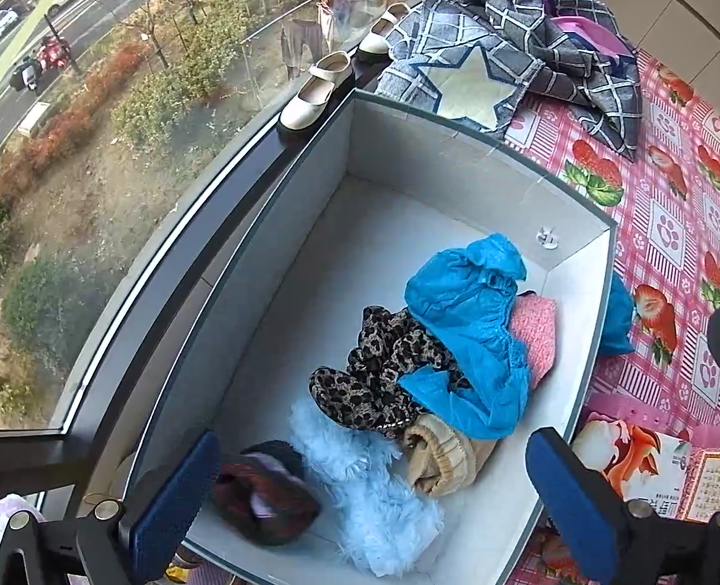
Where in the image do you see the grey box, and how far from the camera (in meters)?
[187,338], 0.162 meters

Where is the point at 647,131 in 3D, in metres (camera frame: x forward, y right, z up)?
(0.379, 0.422, 0.256)

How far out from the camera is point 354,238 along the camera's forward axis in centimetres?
28.9

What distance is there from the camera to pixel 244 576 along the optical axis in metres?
0.129

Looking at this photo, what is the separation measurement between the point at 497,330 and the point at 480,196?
11.0cm

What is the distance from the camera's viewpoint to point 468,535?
0.198 metres

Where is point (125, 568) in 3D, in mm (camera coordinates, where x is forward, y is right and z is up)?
(44, -47, -52)

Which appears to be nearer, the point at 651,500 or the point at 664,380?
the point at 651,500

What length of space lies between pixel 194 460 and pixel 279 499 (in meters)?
0.105

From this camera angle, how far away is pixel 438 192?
0.283 m

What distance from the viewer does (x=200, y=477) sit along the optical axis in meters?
0.086

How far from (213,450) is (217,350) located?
0.114 metres

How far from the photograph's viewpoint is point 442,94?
335mm

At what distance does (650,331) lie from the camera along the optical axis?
0.285 metres

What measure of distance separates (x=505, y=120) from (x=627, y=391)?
0.993 feet

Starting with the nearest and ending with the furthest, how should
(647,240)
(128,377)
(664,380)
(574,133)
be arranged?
(664,380) < (647,240) < (574,133) < (128,377)

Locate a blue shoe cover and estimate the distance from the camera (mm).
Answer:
[465, 326], 226 mm

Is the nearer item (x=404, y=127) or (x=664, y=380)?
(x=404, y=127)

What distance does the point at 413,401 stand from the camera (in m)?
0.218
